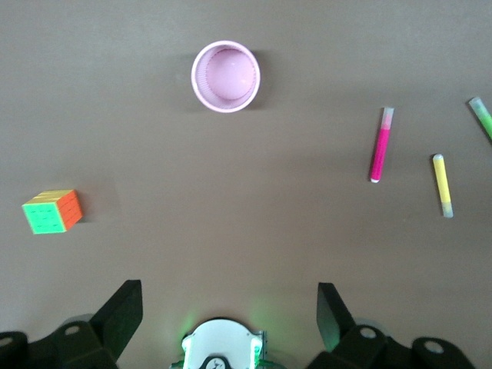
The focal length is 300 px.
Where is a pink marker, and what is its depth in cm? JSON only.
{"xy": [378, 163], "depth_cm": 52.2}
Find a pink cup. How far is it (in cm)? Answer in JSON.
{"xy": [226, 68], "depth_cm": 46.6}
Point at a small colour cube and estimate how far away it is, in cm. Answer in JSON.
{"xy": [51, 213], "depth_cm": 51.1}
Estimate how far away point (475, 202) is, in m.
0.557
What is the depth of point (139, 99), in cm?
49.4
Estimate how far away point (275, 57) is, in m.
0.466
